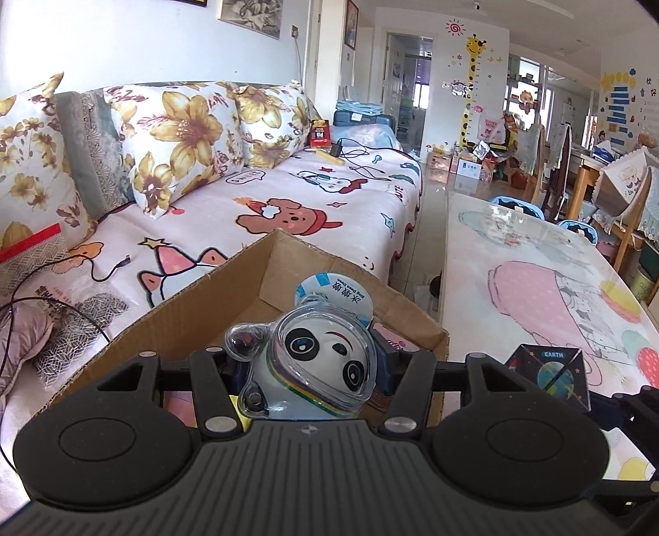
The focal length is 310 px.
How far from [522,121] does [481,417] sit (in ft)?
15.62

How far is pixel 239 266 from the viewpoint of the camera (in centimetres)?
24.6

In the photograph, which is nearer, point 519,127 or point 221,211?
point 221,211

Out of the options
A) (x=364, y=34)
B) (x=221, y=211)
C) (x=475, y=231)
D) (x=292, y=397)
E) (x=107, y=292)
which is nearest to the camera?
(x=292, y=397)

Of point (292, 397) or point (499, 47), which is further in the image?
point (499, 47)

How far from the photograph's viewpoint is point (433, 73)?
2979 mm

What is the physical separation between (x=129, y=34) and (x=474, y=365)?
3.588 ft

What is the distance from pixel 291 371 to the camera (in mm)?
106

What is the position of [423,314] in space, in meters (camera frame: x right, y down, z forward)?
(0.094, 0.044, 0.246)

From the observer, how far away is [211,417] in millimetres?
61

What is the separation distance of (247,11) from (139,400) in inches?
60.80

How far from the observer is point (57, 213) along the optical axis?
0.42 m

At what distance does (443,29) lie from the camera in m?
2.65

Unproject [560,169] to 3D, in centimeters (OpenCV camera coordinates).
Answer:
(160.2, -59.4, 142.9)

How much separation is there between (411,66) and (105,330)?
4.97m

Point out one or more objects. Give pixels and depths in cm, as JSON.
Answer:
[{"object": "panda figurine", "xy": [325, 358], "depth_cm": 11.3}, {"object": "open cardboard box", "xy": [288, 281], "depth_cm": 28.2}]

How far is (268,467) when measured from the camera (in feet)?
0.16

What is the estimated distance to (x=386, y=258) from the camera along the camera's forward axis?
0.66 meters
